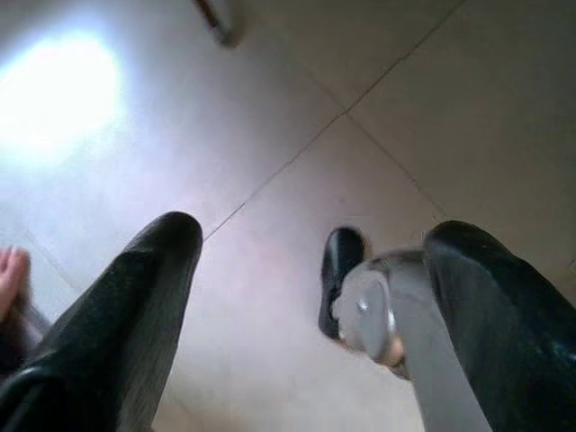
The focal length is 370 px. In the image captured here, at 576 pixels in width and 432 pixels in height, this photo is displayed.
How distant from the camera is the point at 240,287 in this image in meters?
0.645

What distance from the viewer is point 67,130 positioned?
2.147ft

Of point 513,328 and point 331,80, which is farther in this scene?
point 331,80

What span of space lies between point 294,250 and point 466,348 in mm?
570

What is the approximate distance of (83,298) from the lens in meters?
0.063

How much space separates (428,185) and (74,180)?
0.636m

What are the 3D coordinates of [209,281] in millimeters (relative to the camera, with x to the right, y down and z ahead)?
(-145, 119, 645)

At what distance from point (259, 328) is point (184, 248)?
1.925 feet

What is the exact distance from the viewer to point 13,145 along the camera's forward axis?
0.655m

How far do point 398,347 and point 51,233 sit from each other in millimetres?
652

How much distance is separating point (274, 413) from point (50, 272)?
47.1cm

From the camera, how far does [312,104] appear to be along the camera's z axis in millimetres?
649

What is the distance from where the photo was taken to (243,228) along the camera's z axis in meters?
0.649

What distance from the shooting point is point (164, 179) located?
650 mm

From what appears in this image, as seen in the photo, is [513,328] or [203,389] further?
[203,389]

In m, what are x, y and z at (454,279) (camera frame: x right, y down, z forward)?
(0.037, 0.015, 0.083)

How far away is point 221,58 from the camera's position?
0.649m

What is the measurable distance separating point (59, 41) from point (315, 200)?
0.545 m

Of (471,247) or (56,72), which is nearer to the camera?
(471,247)

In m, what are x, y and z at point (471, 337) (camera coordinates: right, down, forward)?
(0.038, 0.026, 0.078)

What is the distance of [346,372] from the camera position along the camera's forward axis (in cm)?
64.5
